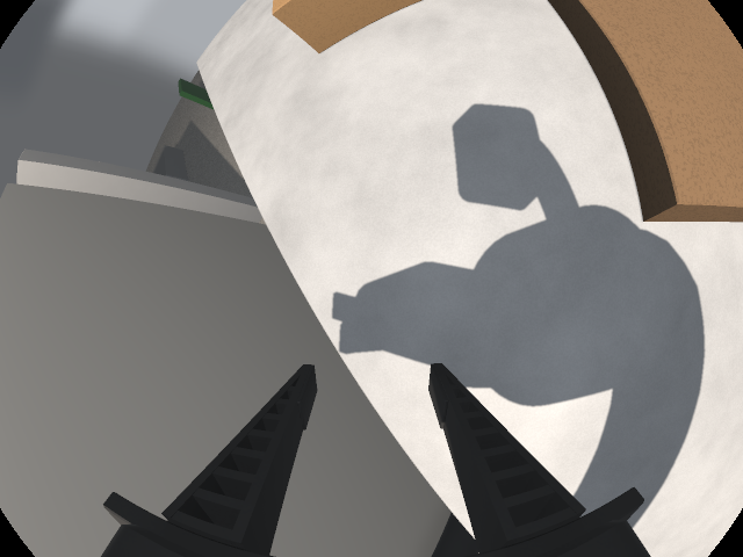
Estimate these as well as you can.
The lateral correction needed for the spot at pixel 418,326 is to the right.
The lateral correction needed for the spot at pixel 337,500 is to the left.
The gap between the jaw tips and the spot at pixel 386,215 is about 7 cm.
Along the camera's viewing axis, the spot at pixel 418,326 is 11 cm out.
In the gripper frame, the vertical correction needed to align with the spot at pixel 418,326 is 2 cm up.
